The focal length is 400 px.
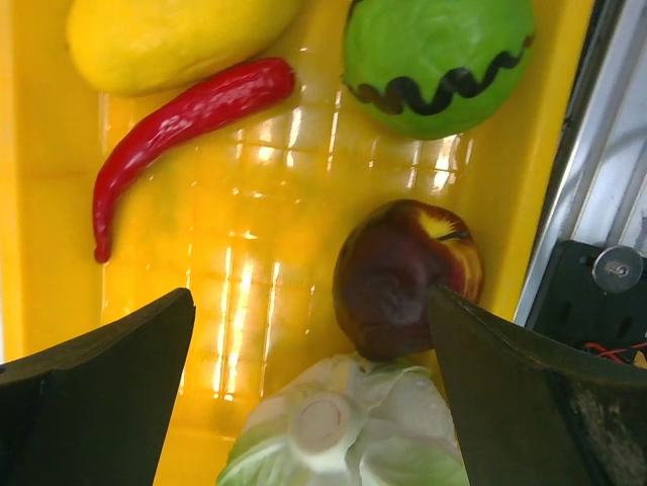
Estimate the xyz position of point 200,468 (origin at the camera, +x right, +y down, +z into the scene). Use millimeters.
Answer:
(-80, 141, 249)

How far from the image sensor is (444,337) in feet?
0.434

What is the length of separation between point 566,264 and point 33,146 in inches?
11.65

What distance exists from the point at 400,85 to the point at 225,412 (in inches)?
9.14

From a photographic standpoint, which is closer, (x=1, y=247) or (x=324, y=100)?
(x=1, y=247)

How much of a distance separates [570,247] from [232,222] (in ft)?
0.682

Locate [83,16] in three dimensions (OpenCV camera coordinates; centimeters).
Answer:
(-10.4, -9.8, 16.8)

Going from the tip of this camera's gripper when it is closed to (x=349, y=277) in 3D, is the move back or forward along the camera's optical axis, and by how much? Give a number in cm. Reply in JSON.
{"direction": "forward", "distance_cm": 4.3}

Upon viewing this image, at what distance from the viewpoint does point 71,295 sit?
22.4cm

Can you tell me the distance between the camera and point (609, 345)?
25.1cm

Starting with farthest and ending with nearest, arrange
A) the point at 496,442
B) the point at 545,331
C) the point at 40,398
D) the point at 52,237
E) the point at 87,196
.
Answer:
the point at 545,331, the point at 87,196, the point at 52,237, the point at 496,442, the point at 40,398

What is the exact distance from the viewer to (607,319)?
9.78 inches

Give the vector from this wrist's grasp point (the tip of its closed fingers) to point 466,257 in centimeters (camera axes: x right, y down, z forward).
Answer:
(7.0, -1.4, 3.1)

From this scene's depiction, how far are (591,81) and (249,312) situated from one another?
0.802 feet

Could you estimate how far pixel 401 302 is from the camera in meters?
0.182

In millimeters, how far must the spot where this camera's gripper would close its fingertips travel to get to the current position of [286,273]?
100

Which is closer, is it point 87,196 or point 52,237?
point 52,237

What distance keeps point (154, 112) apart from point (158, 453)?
0.161m

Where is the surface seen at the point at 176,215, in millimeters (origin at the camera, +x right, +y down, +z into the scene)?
(-91, -18, 240)

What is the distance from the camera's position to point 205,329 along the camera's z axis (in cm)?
25.6

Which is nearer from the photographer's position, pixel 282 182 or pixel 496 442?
pixel 496 442

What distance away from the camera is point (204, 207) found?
0.782ft

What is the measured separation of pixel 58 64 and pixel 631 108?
0.305 meters

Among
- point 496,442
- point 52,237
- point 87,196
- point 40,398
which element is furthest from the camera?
point 87,196

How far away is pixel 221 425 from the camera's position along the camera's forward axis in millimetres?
272

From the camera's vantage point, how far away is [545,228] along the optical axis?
243mm

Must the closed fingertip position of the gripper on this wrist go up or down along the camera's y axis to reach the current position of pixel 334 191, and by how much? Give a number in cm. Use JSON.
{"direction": "up", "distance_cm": 5.1}
